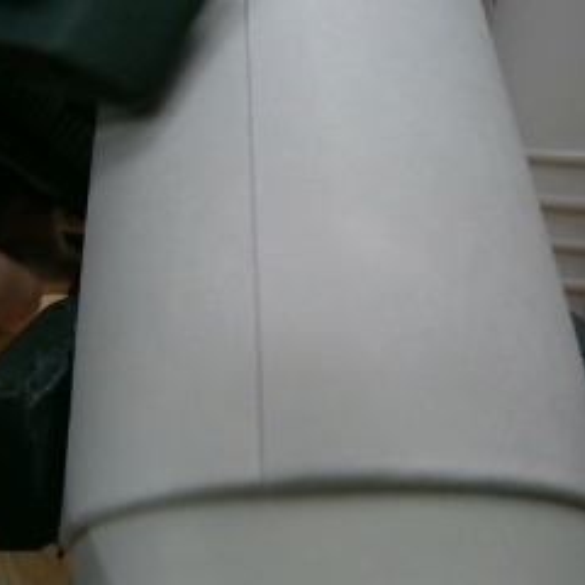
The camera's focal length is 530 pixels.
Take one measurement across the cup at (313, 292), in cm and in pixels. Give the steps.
True size ~ 5.7 cm
Edges: (84, 292), (561, 292)
Apparent size = 561 - 84 = 477 px
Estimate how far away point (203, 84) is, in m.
0.063
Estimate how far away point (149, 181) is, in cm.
6.3
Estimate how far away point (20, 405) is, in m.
0.063
